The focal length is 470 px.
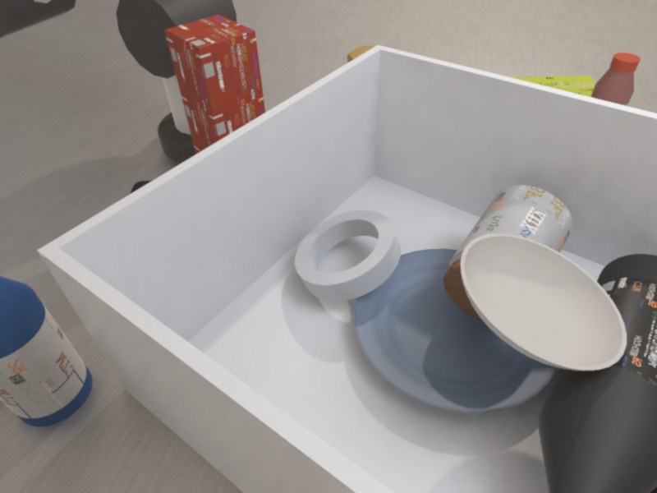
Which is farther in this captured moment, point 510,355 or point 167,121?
point 167,121

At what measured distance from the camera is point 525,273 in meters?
0.38

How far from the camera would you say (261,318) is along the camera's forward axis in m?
0.46

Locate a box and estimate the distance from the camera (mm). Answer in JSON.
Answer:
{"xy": [216, 76], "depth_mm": 484}

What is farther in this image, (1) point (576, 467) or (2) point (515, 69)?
(2) point (515, 69)

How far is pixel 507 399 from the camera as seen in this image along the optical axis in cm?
37.6

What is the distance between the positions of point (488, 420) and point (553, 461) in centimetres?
9.3

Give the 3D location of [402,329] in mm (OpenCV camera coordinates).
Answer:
(69, 79, 443)

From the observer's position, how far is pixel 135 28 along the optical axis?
1.824ft

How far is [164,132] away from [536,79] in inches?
22.66

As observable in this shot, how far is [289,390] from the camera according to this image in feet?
1.33

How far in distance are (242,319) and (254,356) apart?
4.5 centimetres

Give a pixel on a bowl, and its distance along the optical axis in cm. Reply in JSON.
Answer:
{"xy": [542, 303], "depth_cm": 36.3}

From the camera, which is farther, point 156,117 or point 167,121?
point 156,117

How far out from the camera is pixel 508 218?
41.8cm

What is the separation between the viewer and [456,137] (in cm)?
52.0

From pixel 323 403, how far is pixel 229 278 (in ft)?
0.49

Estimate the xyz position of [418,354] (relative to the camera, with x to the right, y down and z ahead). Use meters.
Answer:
(0.081, 0.097, 0.423)

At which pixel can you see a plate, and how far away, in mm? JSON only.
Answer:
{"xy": [440, 343], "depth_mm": 432}

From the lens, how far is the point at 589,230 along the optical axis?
0.49 metres
